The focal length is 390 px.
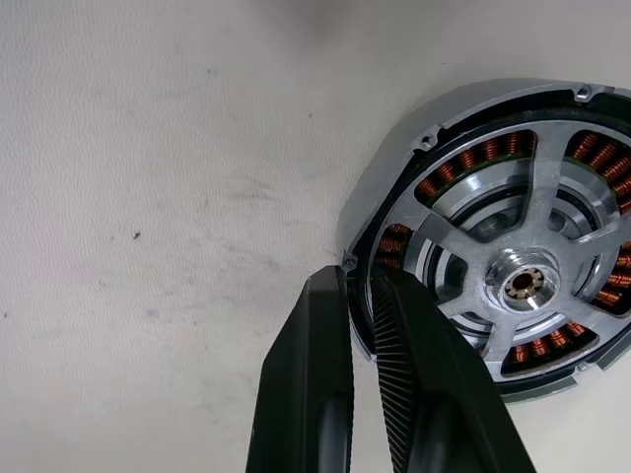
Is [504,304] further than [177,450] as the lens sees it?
No

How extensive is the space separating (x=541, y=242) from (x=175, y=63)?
10.0 centimetres

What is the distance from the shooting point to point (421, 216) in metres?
0.094

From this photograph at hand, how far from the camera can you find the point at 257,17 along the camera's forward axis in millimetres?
94

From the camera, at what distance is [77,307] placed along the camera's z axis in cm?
11.5

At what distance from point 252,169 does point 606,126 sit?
8.6cm

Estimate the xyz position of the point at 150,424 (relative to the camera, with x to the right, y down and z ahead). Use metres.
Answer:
(-0.058, 0.068, 0.138)

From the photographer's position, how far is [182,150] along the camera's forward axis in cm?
10.3

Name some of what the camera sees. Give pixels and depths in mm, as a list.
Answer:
- spoked rotor [522, 286]: 100 mm

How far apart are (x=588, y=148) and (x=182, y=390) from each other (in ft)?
0.462

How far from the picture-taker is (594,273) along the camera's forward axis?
10.1 cm

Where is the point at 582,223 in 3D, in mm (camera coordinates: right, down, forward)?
(69, -3, 97)

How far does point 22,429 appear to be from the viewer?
0.422ft

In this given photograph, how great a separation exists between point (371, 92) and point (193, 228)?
63mm

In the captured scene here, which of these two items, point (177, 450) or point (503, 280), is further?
point (177, 450)

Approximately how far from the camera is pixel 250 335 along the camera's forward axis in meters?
0.131

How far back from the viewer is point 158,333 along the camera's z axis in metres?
0.124
